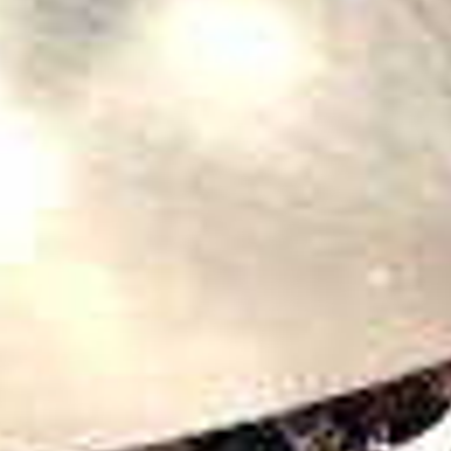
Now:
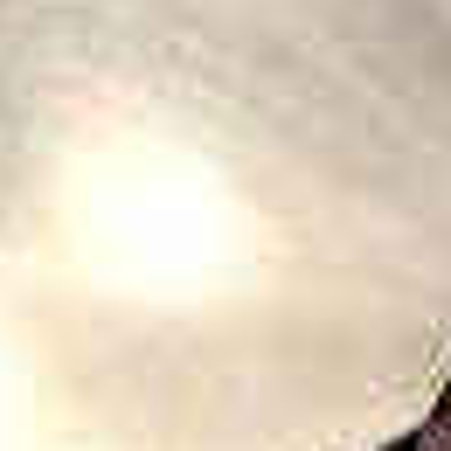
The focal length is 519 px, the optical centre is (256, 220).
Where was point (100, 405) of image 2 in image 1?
[213, 286]
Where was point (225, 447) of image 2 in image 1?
[313, 339]
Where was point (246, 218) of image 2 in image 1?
[425, 113]
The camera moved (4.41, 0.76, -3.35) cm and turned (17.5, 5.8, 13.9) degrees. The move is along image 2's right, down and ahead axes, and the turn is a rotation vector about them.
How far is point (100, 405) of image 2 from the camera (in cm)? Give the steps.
Match in image 1: (213, 286)
Lens distortion: too large to triangulate
Estimated depth ≈ 20.6 cm
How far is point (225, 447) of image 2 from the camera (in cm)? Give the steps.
Match in image 1: (313, 339)
Lens distortion: too large to triangulate
Estimated depth ≈ 27.0 cm
